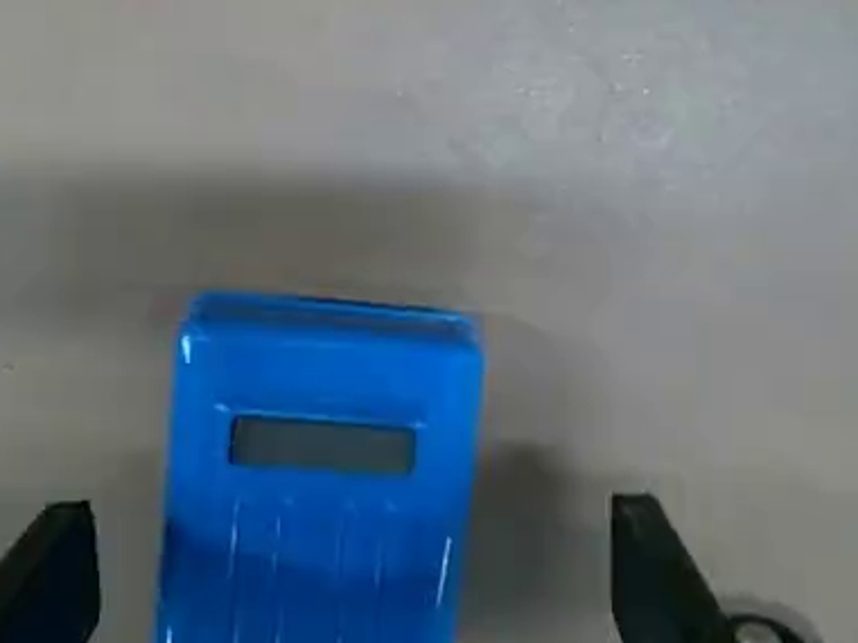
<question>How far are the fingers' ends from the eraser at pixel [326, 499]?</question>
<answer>14 mm.</answer>
